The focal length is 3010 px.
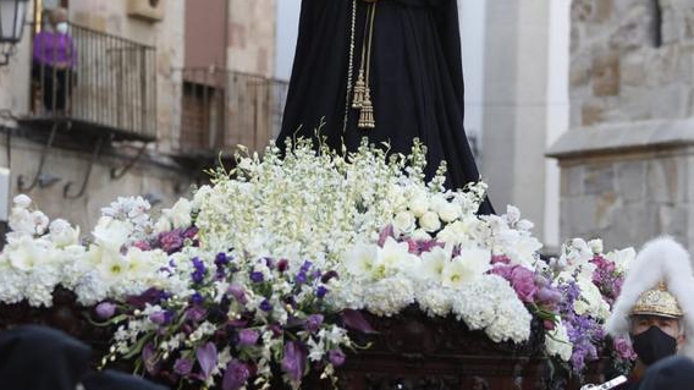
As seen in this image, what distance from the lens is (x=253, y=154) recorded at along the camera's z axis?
1090 centimetres

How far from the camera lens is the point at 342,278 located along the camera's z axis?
9.85 m

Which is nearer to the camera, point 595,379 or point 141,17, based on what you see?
point 595,379

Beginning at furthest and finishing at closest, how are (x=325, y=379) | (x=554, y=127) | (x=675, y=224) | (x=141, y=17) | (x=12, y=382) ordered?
(x=554, y=127), (x=141, y=17), (x=675, y=224), (x=325, y=379), (x=12, y=382)

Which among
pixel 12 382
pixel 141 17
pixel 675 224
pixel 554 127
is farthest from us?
pixel 554 127

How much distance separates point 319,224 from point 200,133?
22092mm

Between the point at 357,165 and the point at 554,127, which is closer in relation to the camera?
the point at 357,165

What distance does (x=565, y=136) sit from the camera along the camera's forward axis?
2221 cm

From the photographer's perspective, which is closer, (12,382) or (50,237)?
(12,382)

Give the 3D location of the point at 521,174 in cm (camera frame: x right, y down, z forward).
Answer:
(219, -26, 3791)

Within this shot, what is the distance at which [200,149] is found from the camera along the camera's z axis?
31.9 m

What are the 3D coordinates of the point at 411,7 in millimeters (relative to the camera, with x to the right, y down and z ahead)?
(239, -698, 11233)

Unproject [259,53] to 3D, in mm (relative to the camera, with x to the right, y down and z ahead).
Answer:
(-981, -1592, 33834)

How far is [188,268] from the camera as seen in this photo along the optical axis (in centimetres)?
1006

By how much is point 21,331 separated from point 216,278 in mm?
1657

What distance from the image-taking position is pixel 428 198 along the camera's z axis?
1040 centimetres

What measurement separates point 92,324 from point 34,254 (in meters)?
0.31

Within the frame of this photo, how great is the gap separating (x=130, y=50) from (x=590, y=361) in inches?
768

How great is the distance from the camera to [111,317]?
10.0 meters

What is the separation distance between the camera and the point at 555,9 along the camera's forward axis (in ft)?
125

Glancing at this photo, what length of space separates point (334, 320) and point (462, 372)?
0.45m

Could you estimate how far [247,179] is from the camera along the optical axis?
10.9 m

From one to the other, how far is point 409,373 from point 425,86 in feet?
5.53
